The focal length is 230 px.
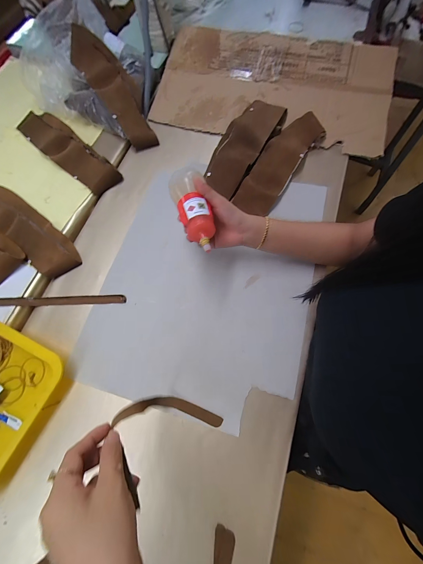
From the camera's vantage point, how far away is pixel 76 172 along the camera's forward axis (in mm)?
547

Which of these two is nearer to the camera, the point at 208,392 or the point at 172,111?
the point at 208,392

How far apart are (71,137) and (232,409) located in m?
0.719

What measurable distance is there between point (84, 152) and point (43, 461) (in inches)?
25.09

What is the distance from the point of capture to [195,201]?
360 millimetres

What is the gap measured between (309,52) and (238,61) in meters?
0.185

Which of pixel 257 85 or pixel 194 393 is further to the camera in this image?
pixel 257 85

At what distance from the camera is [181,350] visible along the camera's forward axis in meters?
0.408

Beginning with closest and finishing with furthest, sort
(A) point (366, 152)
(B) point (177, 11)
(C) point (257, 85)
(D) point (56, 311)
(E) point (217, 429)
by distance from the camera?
(E) point (217, 429)
(D) point (56, 311)
(A) point (366, 152)
(C) point (257, 85)
(B) point (177, 11)

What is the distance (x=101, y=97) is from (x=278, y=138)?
43.5 centimetres

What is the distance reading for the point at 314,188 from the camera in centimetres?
53.3

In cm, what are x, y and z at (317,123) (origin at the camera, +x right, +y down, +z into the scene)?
(25.1, -37.3, 55.7)

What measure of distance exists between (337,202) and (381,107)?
266 millimetres

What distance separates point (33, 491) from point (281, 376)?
0.435 m

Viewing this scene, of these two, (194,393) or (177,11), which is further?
(177,11)

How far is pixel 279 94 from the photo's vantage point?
0.599 meters

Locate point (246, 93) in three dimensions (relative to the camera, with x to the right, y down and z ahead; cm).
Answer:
(9.0, -48.9, 61.0)

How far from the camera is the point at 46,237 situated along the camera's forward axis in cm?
48.1

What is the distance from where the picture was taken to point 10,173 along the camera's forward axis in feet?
1.844

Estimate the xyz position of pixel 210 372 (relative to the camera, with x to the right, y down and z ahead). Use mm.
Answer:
(-3, 161, 398)

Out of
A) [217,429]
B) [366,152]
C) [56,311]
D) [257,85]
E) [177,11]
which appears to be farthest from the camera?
[177,11]

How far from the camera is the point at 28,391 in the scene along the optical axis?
385 mm

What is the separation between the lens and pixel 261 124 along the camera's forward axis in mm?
552
